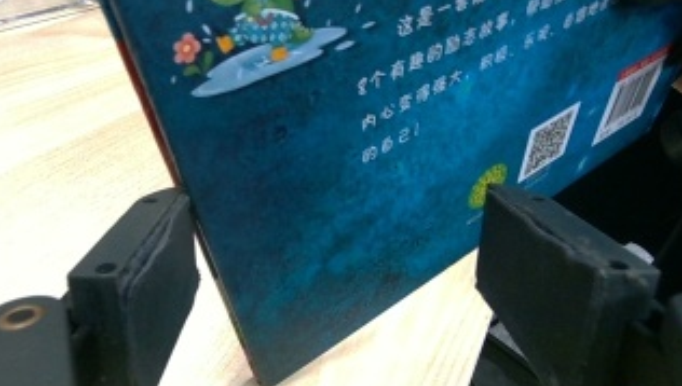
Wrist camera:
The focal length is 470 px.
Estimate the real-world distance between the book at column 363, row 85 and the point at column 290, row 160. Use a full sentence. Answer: The straight-line distance between the book at column 363, row 85 and the point at column 290, row 160 is 1.1 in.
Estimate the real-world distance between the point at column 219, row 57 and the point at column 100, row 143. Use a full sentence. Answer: The straight-line distance between the point at column 219, row 57 and the point at column 100, row 143 is 5.2 in.
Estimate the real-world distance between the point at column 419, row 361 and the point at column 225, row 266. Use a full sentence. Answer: The straight-line distance between the point at column 419, row 361 and the point at column 225, row 266 is 4.8 in.
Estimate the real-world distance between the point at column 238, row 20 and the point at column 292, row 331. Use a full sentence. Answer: The straight-line distance between the point at column 238, row 20 and the point at column 292, row 331 is 4.0 in.
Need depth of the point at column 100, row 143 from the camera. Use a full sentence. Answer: The camera sees the point at column 100, row 143 at a depth of 7.8 in.
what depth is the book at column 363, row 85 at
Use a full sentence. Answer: Relative to the camera, the book at column 363, row 85 sits at a depth of 4.7 in.
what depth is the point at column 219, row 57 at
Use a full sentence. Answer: The range from the camera to the point at column 219, row 57 is 3.6 in.
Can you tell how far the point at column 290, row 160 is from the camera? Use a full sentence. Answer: Relative to the camera, the point at column 290, row 160 sits at a depth of 4.6 in.
